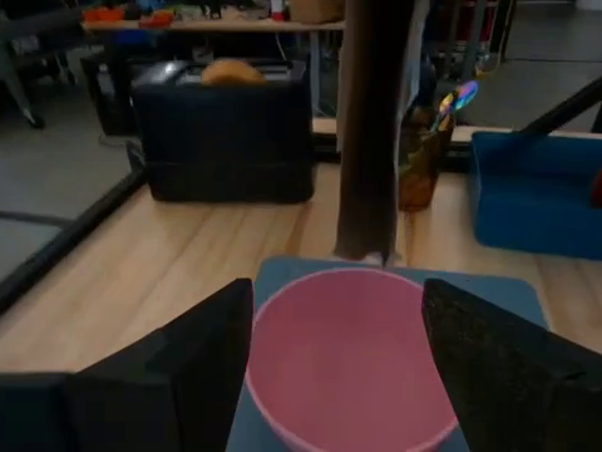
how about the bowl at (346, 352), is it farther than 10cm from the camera yes
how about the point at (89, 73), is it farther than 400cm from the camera no
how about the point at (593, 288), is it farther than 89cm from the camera no
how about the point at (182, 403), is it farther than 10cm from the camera no
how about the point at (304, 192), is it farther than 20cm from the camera yes
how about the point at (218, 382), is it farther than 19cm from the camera no
